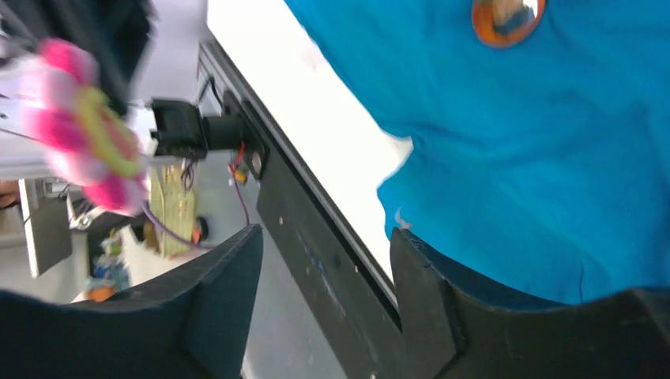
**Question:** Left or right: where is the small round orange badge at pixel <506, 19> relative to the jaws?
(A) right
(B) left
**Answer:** A

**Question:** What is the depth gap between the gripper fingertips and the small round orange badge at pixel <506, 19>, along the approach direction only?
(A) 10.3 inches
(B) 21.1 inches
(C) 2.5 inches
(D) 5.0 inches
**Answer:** D

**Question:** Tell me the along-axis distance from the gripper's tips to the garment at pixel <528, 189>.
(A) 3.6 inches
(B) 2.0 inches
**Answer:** B

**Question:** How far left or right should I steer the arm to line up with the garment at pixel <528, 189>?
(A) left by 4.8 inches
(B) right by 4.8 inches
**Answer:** B

